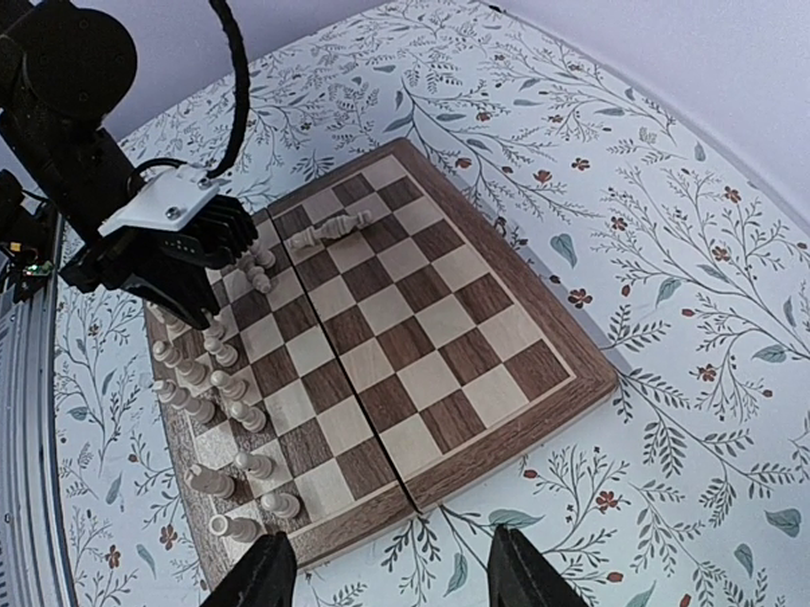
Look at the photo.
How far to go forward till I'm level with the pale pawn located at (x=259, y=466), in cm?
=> 14.0 cm along the approach axis.
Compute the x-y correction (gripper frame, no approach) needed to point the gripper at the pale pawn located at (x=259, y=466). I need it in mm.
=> In the gripper's frame, pointing the fingers straight at the pale pawn located at (x=259, y=466) calls for a shift of 75 mm left and 108 mm down.
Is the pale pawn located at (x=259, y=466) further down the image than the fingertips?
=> No.
